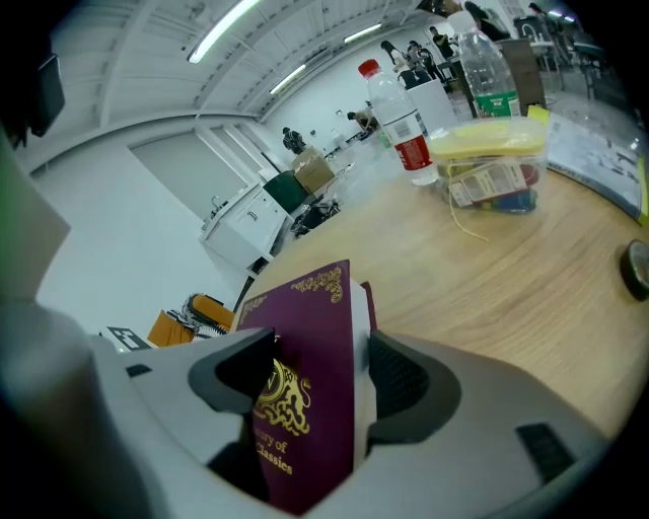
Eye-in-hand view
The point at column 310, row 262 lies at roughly 32.5 centimetres from the camera.
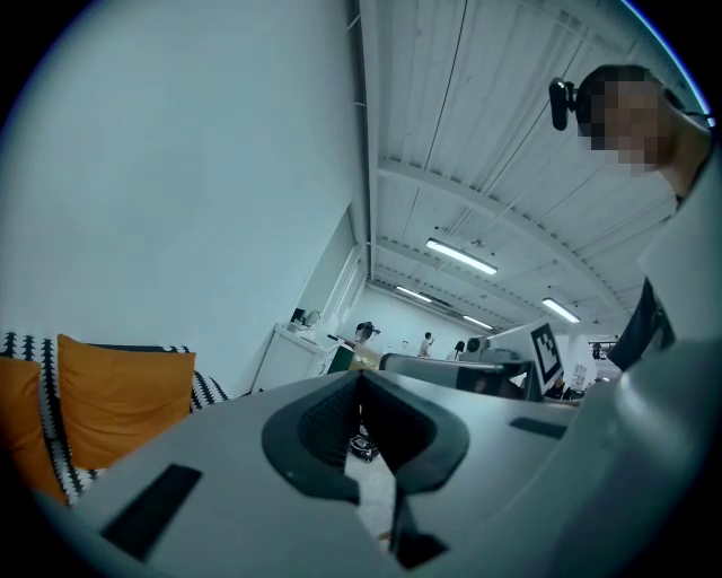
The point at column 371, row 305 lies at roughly 516.2 centimetres from the camera.
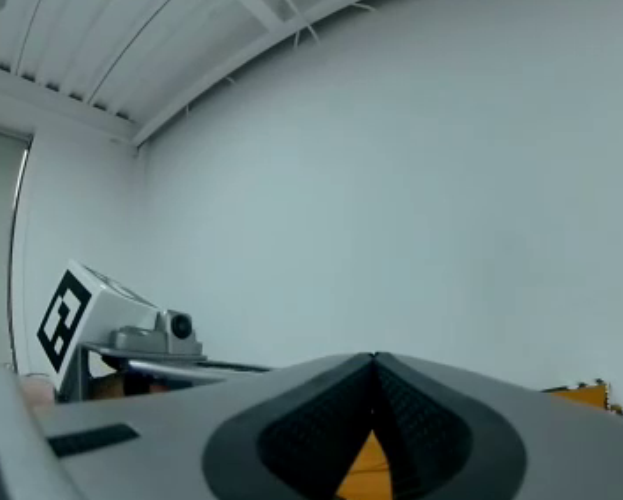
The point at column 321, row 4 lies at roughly 121.4 centimetres from the camera.
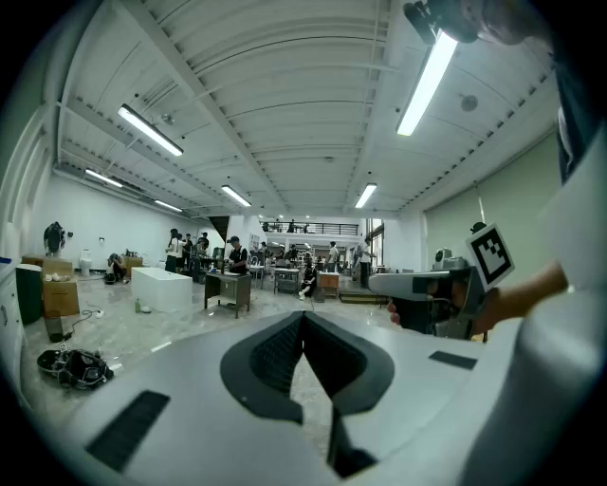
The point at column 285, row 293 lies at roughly 435.6 centimetres from the camera.
